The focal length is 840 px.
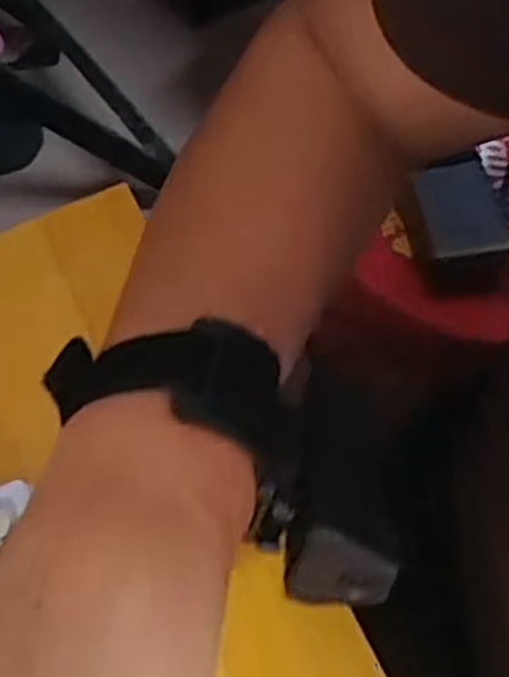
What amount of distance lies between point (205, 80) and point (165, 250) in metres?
0.939

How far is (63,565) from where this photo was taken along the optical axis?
0.218 meters

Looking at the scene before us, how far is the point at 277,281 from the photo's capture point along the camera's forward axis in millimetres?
296

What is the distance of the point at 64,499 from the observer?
23.3cm

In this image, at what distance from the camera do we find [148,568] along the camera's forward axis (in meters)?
0.218

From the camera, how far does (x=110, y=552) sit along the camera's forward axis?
217 mm

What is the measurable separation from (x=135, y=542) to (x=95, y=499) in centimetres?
1.7

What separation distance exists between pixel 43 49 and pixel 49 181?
246mm

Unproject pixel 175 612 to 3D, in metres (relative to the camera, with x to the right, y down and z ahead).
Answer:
(-0.020, 0.063, 0.216)

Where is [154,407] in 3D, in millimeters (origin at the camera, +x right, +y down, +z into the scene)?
(-29, 18, 245)

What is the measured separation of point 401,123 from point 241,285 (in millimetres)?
89

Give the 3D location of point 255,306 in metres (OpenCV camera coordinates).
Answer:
(-0.001, -0.012, 0.291)

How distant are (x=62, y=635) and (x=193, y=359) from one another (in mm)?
78

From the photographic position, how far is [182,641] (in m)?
0.215

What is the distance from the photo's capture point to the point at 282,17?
0.317 meters

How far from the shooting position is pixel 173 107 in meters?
1.147

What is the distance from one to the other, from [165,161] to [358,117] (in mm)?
660

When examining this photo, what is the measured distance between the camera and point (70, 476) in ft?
0.785
